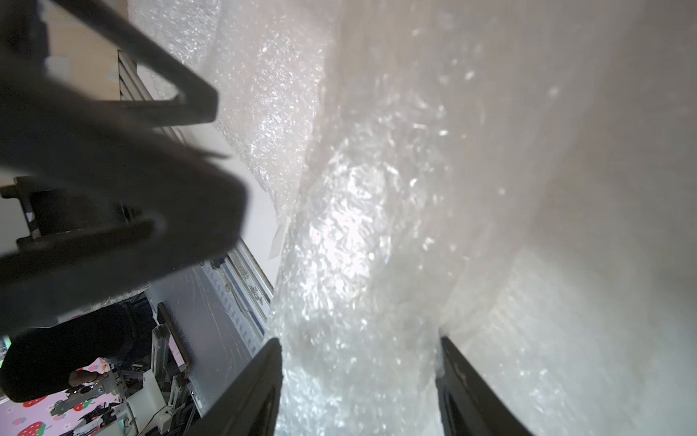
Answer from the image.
What depth does the camera see point (x=257, y=47) at? Use a full sentence. The z-distance from the camera to point (x=257, y=47) is 7.6 inches.
Find the distance between point (x=546, y=24) and the camera. Use a full sentence. From the lens, point (x=546, y=24) is about 3.9 inches away.
Who's farther from the camera here, point (x=208, y=302) or point (x=574, y=220)? Use a full sentence. Given point (x=208, y=302) and point (x=574, y=220), the farther one from the lens is point (x=208, y=302).
Between point (x=574, y=220) and point (x=535, y=15), what's the distance? Use a full sentence. The distance of point (x=574, y=220) from point (x=535, y=15) is about 3.2 inches.
Of point (x=285, y=196) and point (x=532, y=111), is the latter farther from the camera? Nope.
